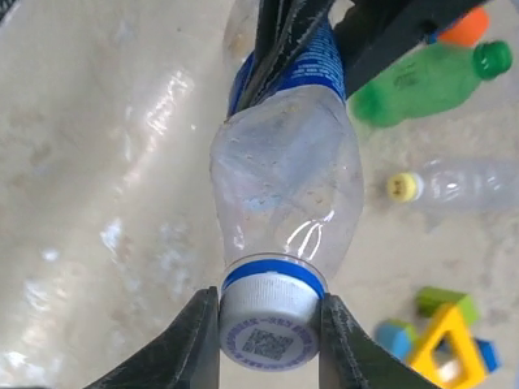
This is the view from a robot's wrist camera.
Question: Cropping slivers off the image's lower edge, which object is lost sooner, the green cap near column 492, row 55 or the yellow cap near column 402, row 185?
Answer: the yellow cap

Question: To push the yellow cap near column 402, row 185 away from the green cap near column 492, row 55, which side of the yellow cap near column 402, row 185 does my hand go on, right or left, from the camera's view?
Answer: right

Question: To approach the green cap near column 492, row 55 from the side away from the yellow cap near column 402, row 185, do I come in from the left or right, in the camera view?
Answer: right

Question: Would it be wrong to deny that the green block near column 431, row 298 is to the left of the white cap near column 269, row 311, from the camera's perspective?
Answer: no

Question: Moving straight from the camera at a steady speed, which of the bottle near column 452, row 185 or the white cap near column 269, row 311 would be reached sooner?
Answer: the white cap

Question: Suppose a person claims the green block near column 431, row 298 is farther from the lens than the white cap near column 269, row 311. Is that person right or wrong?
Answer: right

